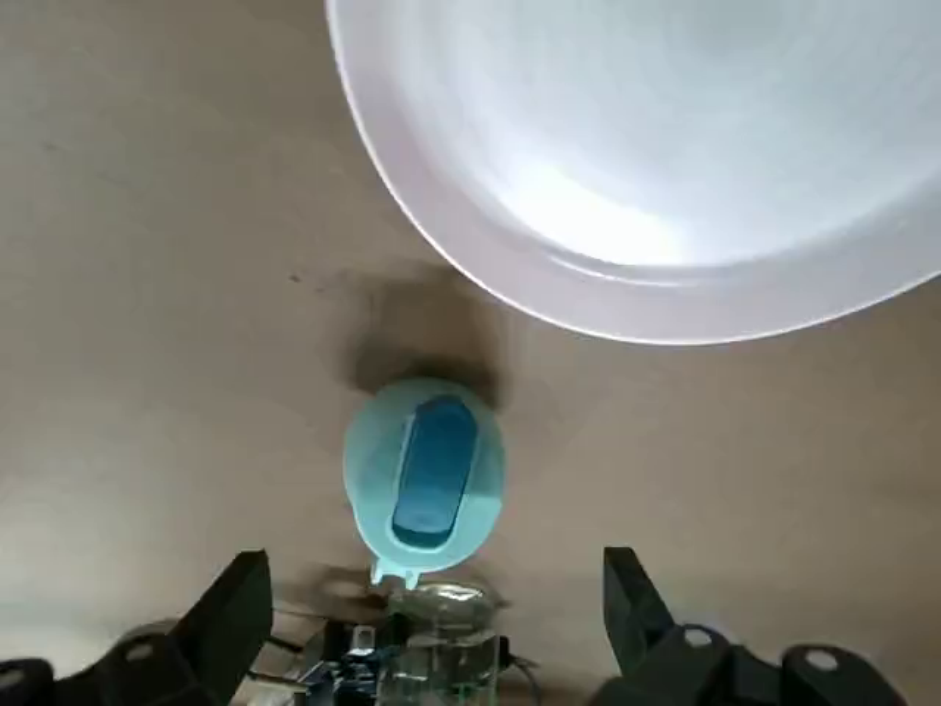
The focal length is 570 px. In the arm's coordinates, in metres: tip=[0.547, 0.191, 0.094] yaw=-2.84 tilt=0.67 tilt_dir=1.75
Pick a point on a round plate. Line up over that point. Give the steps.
Round plate: at (649, 169)
Spot straight below the gripper: (460, 414)
Gap right in the image ≈ 0.052 m
Gap up in the image ≈ 0.071 m
Image right, in the arm's axes = (cos(yaw), sin(yaw)) = (cos(-2.84), sin(-2.84)) = (-0.955, -0.297)
Image up, in the arm's axes = (-sin(yaw), cos(yaw)) = (0.297, -0.955)
Move = gap right × image right + gap up × image up = 0.052 × (-0.955, -0.297) + 0.071 × (0.297, -0.955) = (-0.029, -0.083) m
New position = tip + move = (0.547, 0.191) + (-0.029, -0.083) = (0.518, 0.108) m
Length of the move = √((-0.029)² + (-0.083)²) = 0.088 m
Lined up before the move (within 0.02 m)? 0.088 ≥ 0.02, so no
